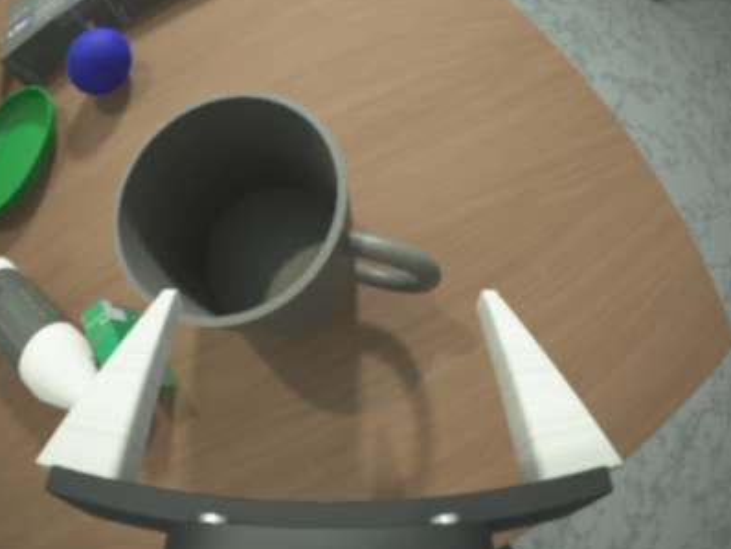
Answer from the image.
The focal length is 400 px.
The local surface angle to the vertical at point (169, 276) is 0 deg.
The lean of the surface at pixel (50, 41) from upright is 0 deg.
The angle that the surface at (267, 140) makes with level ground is 90 deg.
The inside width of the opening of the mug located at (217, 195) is 8.7 centimetres.
